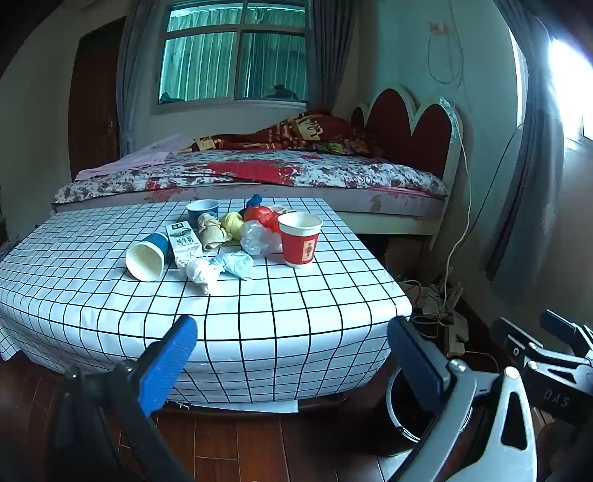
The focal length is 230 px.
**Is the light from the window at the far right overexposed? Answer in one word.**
Yes

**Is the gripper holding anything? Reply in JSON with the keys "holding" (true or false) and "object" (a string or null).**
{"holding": false, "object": null}

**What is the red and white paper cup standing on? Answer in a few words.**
the checkered tablecloth

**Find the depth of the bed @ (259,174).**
About 75.7 centimetres

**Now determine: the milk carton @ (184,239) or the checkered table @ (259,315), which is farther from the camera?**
The milk carton

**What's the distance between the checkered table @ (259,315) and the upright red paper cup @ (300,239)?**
About 13.5 centimetres

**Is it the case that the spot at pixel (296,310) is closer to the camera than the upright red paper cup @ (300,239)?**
Yes

